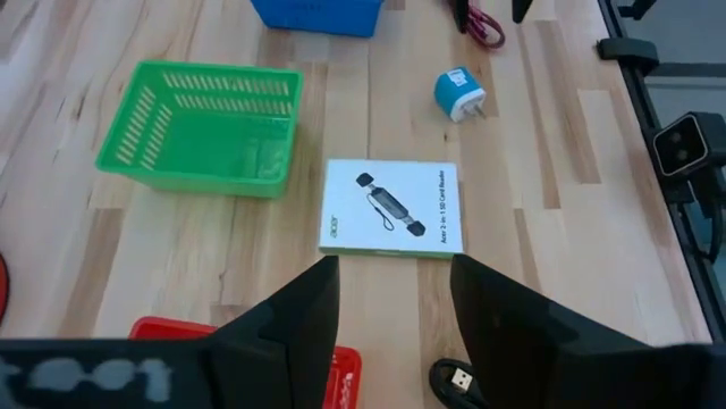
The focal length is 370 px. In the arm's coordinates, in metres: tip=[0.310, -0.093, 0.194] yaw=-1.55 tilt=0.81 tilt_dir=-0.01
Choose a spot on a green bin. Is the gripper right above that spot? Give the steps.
Green bin: pixel (200, 138)
Spot straight below the gripper: (371, 347)
Error right in the image ≈ -0.169 m
Error up in the image ≈ 0.195 m
Image right, in the arm's axes = (cos(yaw), sin(yaw)) = (cos(-1.55), sin(-1.55)) = (0.021, -1.000)
Image up, in the arm's axes = (-sin(yaw), cos(yaw)) = (1.000, 0.021)
Move = error right × image right + error up × image up = -0.169 × (0.021, -1.000) + 0.195 × (1.000, 0.021) = (0.191, 0.173) m
Target = tip + move = (0.310, -0.093) + (0.191, 0.173) = (0.501, 0.080) m
Distance to move = √(0.191² + 0.173²) = 0.258 m
Lined up (within 0.02 m)? 0.258 ≥ 0.02, so no
